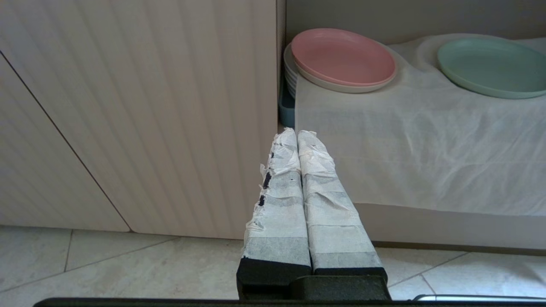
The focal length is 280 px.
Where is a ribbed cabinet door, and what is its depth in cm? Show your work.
Pixel: (141, 111)
Endpoints: (53, 119), (276, 119)
Span in pixels = 276 - 53 = 223 px
Real span ~ 39.0 cm
Depth = focal length * real span / span in pixels = 280 * 39.0 / 223 = 49.0 cm
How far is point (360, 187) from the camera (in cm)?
57.0
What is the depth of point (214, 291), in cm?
71.7
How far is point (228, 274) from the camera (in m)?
0.746
